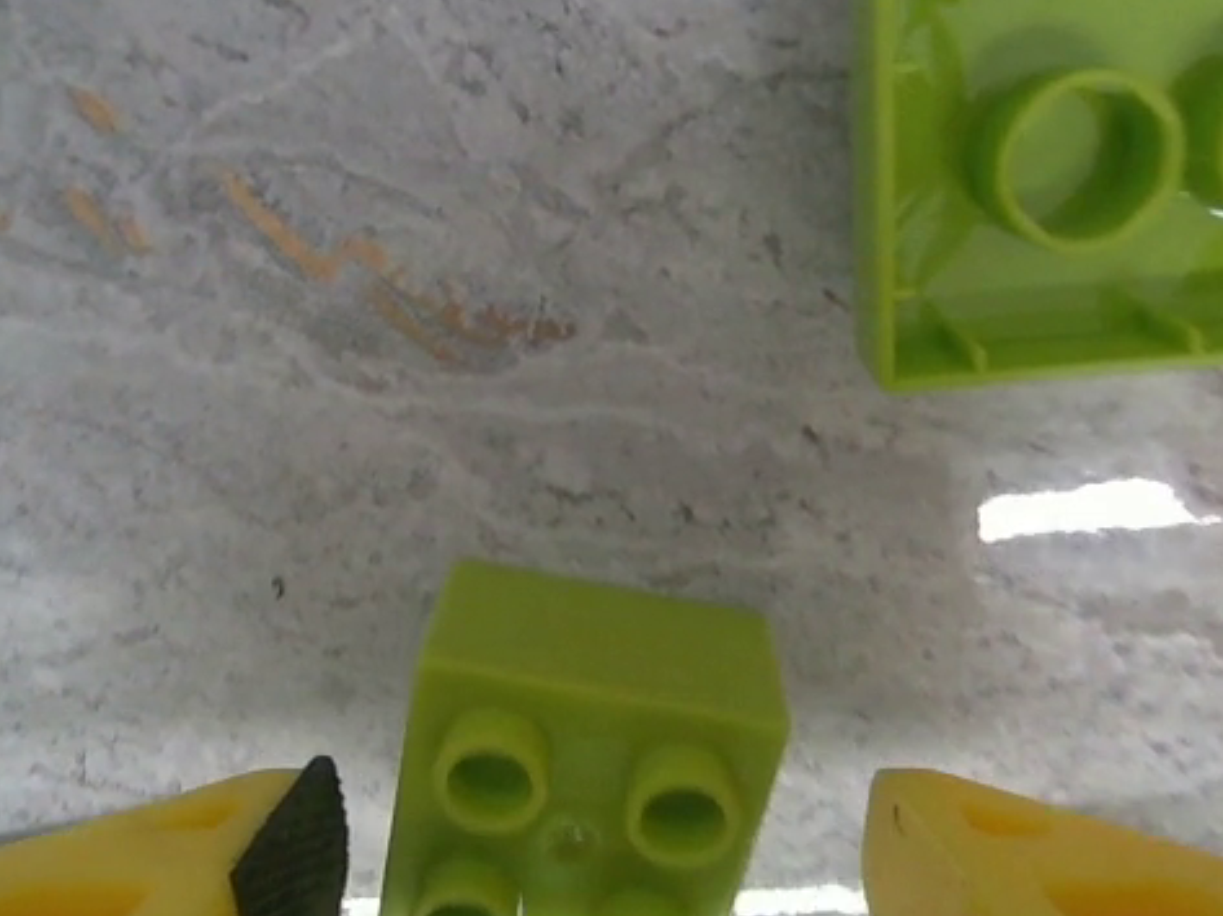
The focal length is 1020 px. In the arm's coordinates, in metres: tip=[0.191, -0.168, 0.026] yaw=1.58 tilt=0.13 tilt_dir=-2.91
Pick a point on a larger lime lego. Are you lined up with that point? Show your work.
Larger lime lego: pixel (1138, 133)
Spot straight below the gripper: (595, 825)
Gap right in the image ≈ 0.041 m
Gap up in the image ≈ 0.061 m
Image right, in the arm's axes = (cos(yaw), sin(yaw)) = (cos(1.58), sin(1.58)) = (-0.009, 1.000)
Image up, in the arm's axes = (-sin(yaw), cos(yaw)) = (-1.000, -0.009)
Move = gap right * image right + gap up * image up = 0.041 * (-0.009, 1.000) + 0.061 * (-1.000, -0.009) = (-0.061, 0.040) m
Target = tip + move = (0.191, -0.168) + (-0.061, 0.040) = (0.130, -0.128) m
Distance to move = sqrt((-0.061)^2 + 0.040^2) = 0.073 m
Lined up (within 0.02 m)? 0.073 >= 0.02, so no
